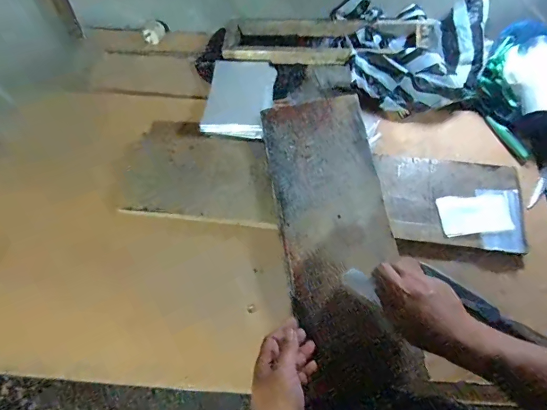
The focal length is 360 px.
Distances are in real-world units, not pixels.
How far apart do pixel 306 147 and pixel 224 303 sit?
1.055 ft

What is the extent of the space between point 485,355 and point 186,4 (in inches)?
33.45

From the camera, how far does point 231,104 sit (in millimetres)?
680

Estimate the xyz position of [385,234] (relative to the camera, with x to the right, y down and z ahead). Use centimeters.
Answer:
(18.0, 4.7, 56.8)

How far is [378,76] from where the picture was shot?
2.252 ft

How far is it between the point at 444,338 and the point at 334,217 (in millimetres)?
240

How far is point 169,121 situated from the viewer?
2.341 ft

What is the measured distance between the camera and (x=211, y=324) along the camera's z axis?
64.9 centimetres

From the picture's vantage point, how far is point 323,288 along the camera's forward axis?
53.6 centimetres

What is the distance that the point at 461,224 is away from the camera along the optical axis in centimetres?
58.7

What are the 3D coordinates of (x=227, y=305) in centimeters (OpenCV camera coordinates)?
(-8.5, 18.7, 66.2)

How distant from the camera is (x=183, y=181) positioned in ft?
2.186

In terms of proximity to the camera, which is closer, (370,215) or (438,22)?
(370,215)

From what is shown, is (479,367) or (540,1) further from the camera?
(540,1)

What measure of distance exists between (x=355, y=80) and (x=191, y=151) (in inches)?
13.48

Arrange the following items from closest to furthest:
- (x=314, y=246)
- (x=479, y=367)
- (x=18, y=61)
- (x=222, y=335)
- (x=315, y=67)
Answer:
(x=479, y=367)
(x=314, y=246)
(x=222, y=335)
(x=315, y=67)
(x=18, y=61)

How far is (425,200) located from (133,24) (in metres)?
0.732

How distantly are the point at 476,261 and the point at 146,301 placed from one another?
1.855ft

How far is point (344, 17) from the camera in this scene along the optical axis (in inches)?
28.46

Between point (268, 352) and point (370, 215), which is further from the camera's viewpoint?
point (370, 215)

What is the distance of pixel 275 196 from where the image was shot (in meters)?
0.600

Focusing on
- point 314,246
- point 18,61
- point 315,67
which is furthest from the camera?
point 18,61

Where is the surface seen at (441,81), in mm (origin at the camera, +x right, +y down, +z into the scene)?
(307, -225, 644)
